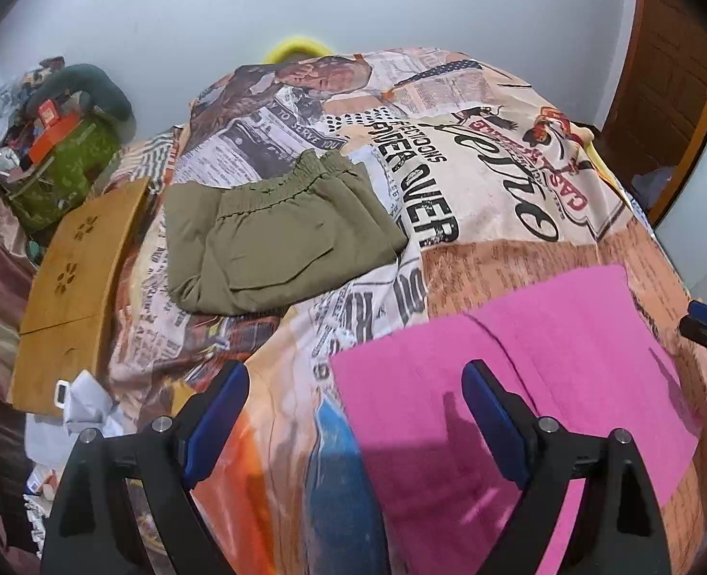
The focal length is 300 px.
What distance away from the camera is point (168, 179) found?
23.37 inches

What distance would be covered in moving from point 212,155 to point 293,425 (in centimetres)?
44.4

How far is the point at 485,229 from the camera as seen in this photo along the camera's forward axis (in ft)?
0.87

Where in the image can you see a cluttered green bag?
[62,167]

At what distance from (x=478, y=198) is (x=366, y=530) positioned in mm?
299

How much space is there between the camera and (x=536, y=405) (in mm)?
135

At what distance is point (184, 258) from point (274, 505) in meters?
0.27

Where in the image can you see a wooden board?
(76,273)

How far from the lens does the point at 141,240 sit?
0.47 metres

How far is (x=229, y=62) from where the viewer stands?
3.088 ft

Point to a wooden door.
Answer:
(666, 81)

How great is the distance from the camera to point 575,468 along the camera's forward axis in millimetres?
49

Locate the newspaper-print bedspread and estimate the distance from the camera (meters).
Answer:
(474, 167), 0.300 meters

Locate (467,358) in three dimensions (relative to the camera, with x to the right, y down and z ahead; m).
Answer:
(0.069, 0.043, 0.168)

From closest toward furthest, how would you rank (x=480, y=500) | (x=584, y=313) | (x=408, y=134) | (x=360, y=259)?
(x=480, y=500) → (x=584, y=313) → (x=360, y=259) → (x=408, y=134)

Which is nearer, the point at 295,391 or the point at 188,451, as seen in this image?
the point at 188,451

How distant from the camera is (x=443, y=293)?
25.1cm

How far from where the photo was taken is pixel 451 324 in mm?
192

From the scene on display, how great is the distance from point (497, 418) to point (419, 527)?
82mm

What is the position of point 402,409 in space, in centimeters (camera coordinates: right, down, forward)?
(2.7, 6.7, 15.0)

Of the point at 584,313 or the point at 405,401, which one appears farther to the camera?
the point at 584,313
